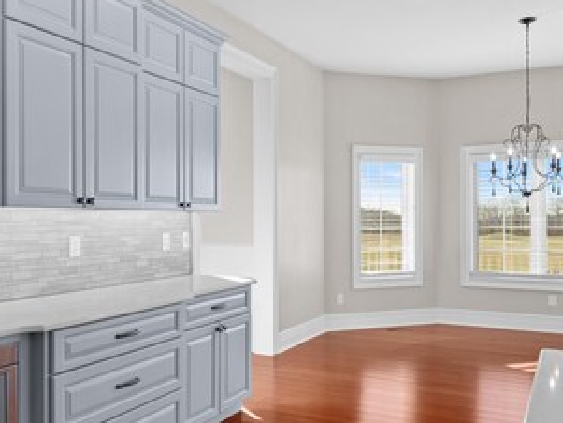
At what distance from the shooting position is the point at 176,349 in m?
3.26

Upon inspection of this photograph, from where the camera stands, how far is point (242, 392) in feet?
12.8

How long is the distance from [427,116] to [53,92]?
531 centimetres

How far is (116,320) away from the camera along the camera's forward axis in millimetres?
2809

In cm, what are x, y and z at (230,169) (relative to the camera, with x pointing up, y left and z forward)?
(43, 52, 602)

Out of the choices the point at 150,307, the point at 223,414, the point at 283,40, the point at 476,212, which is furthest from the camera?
the point at 476,212

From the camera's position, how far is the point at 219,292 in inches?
145

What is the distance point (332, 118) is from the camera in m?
6.83

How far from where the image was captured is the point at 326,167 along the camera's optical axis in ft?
22.1

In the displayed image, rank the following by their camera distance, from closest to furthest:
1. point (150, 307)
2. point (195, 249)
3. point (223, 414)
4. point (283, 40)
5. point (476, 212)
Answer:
point (150, 307), point (223, 414), point (195, 249), point (283, 40), point (476, 212)

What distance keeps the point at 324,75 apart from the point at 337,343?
309 cm

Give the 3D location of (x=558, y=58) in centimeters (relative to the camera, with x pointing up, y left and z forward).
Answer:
(166, -302, 629)

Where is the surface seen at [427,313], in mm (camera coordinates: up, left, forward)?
(-1270, -1815, 7118)

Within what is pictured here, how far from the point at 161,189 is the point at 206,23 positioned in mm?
1491

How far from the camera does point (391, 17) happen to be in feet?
16.6

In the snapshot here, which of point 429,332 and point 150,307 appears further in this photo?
point 429,332

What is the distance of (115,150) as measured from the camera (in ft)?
10.5

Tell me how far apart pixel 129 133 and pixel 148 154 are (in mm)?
203

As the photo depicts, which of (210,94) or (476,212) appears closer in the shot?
(210,94)

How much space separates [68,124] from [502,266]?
5.57 metres

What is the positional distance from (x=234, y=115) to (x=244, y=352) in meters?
2.92

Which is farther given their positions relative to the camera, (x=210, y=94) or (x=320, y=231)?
(x=320, y=231)

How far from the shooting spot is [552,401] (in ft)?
3.76
